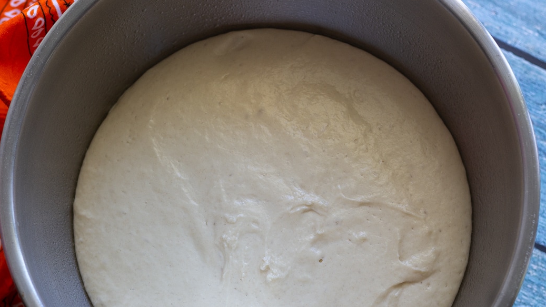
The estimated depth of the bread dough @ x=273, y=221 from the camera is 32.3 cm.
